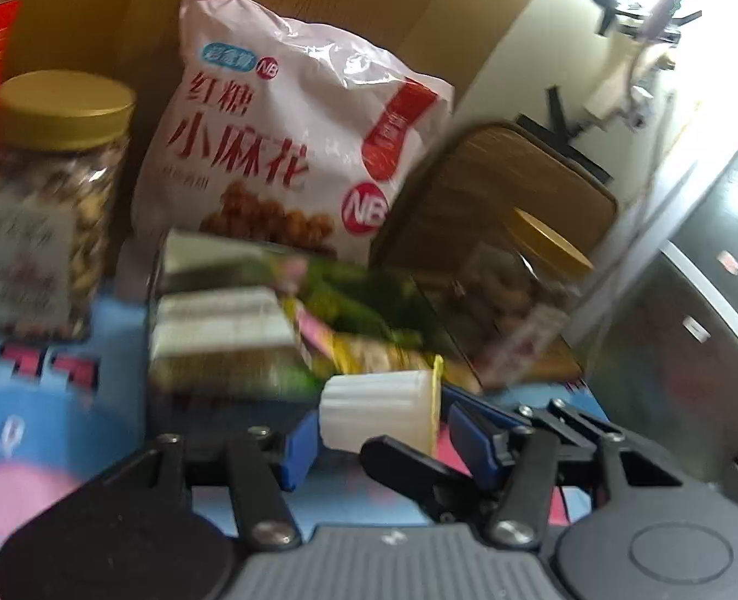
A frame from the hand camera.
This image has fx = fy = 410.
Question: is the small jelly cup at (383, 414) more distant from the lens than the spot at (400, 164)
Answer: no

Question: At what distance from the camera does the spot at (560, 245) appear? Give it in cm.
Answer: 32.0

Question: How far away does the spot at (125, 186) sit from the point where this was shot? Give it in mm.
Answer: 250

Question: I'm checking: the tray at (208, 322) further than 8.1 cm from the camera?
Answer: yes

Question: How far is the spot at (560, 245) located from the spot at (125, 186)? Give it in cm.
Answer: 34.9

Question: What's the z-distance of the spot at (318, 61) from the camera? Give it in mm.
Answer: 240

